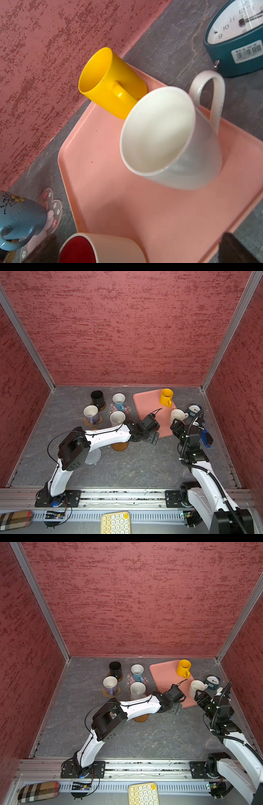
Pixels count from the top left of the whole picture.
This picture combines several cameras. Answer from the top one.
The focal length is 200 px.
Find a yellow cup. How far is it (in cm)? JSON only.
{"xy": [111, 83], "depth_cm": 29.9}
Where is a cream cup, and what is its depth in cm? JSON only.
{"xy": [165, 138], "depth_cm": 23.6}
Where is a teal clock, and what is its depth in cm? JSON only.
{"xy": [249, 28], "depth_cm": 21.7}
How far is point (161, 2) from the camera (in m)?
0.466
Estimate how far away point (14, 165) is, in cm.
63.9
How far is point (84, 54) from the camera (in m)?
0.484
